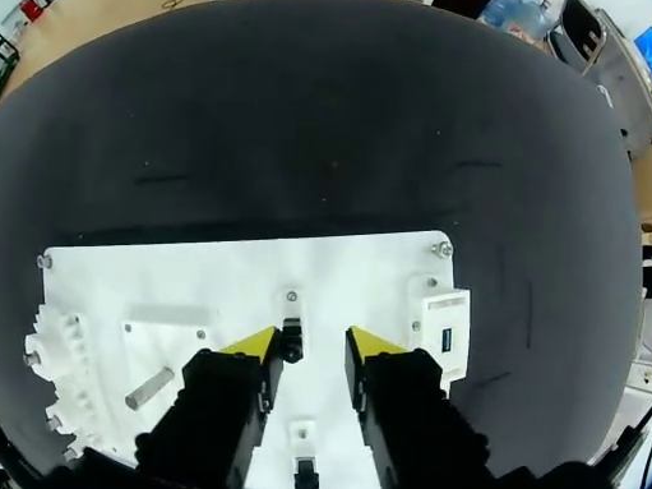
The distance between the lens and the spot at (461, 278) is 15.2 centimetres.
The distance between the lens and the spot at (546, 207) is 16.4 centimetres.
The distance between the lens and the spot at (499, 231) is 15.7 centimetres.
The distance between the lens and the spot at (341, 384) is 13.5 centimetres.
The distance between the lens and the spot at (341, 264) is 14.0 centimetres.
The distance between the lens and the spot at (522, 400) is 15.2 centimetres.
